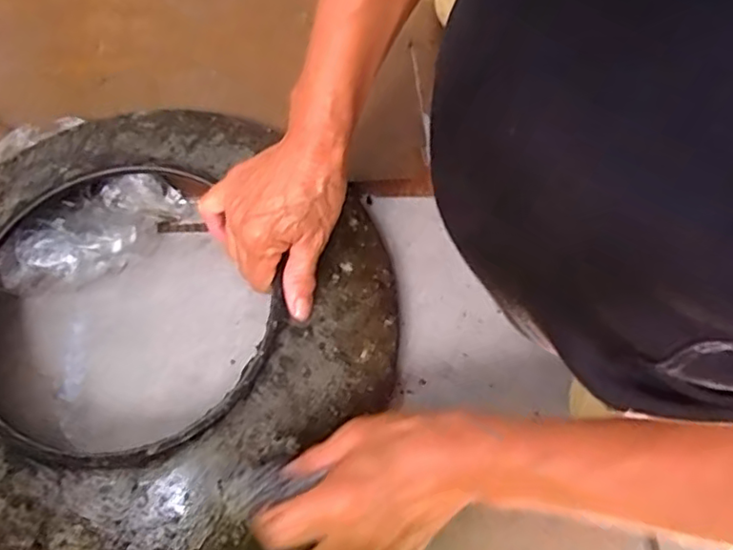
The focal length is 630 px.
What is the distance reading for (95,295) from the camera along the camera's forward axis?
492mm

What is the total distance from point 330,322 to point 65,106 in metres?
0.317

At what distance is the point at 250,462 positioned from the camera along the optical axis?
0.400m

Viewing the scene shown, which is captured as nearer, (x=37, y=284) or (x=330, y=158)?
(x=330, y=158)

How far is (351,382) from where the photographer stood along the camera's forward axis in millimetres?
433

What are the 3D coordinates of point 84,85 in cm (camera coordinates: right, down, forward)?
(-25.4, -17.1, 56.3)

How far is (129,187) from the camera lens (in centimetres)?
50.8

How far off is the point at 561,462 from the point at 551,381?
15.9 centimetres

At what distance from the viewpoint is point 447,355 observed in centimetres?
47.1

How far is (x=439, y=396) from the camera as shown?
1.502 ft

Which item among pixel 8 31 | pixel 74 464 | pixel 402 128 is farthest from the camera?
pixel 8 31

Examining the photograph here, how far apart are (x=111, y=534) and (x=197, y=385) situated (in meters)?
0.115

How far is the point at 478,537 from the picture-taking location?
1.352 feet

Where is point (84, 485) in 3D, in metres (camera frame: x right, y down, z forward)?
(-0.175, 0.131, 0.386)

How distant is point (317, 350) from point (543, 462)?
0.175 metres

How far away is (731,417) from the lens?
5.88 inches

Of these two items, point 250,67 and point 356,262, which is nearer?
point 356,262

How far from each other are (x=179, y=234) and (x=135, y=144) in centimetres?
7.8

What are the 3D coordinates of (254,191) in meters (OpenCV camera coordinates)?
(-0.074, -0.055, 0.416)

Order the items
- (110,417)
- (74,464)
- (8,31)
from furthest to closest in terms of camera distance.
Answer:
(8,31) > (110,417) > (74,464)

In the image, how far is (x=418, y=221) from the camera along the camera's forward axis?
0.521 metres
